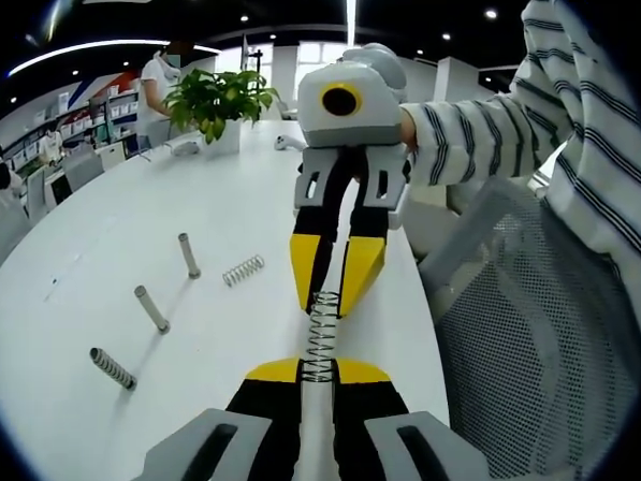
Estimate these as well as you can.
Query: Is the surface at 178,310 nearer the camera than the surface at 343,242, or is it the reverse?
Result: That's the surface at 178,310.
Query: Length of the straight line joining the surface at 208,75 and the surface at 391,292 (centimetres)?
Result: Just about 81.3 cm.
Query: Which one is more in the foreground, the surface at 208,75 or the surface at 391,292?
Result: The surface at 391,292 is closer to the camera.
